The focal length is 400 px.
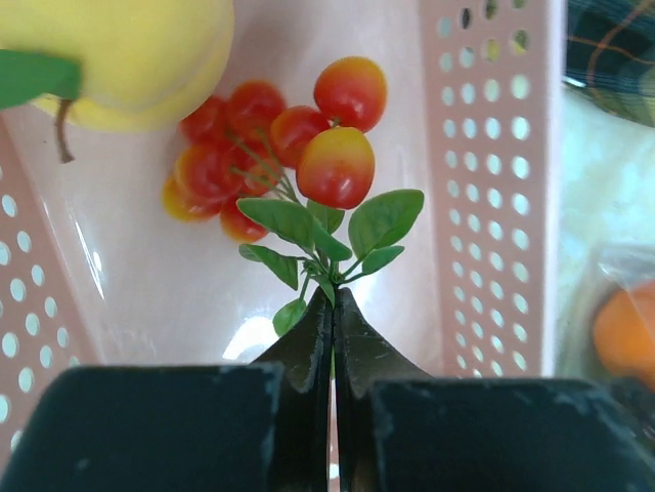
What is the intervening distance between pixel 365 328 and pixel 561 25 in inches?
4.57

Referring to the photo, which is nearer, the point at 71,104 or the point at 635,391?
the point at 71,104

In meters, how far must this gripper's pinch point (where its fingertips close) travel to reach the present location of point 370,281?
0.081

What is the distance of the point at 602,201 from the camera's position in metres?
0.257

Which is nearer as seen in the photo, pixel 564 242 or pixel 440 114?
pixel 440 114

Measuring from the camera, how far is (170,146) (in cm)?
18.3

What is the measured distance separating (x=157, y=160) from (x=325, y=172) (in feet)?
0.321

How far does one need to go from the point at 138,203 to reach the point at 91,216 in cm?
2.2

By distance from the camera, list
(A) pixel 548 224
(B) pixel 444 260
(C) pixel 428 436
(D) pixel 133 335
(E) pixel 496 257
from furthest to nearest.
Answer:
(B) pixel 444 260, (D) pixel 133 335, (E) pixel 496 257, (A) pixel 548 224, (C) pixel 428 436

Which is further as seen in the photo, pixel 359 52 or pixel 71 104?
pixel 359 52

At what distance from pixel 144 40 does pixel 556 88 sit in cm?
13.1

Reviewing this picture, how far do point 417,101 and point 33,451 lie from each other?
211 millimetres

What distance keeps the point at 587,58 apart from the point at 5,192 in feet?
0.962

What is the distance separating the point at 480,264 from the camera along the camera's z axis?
19.5cm

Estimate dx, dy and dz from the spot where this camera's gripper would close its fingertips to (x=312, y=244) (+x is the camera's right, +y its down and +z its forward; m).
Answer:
(-0.008, -0.020, -0.013)

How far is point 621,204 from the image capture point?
0.262 m

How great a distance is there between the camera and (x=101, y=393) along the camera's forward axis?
33mm

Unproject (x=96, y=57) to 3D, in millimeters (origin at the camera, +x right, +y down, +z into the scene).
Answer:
(-65, -52, 109)

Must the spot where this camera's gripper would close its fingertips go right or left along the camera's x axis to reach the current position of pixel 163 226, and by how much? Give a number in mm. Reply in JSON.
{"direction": "left", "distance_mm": 83}

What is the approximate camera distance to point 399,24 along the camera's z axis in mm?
196

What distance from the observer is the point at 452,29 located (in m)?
0.174

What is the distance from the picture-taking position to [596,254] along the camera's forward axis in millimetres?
268

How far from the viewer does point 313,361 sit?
0.082 metres

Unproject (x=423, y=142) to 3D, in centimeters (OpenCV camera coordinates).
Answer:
(4.8, -5.6, 21.4)

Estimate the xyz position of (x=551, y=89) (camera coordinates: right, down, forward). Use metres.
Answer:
(0.074, -0.053, 0.134)

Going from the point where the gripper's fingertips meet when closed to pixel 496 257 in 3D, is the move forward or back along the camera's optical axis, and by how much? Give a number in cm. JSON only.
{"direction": "forward", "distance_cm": 3.2}

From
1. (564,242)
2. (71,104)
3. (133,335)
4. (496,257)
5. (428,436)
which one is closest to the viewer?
(428,436)
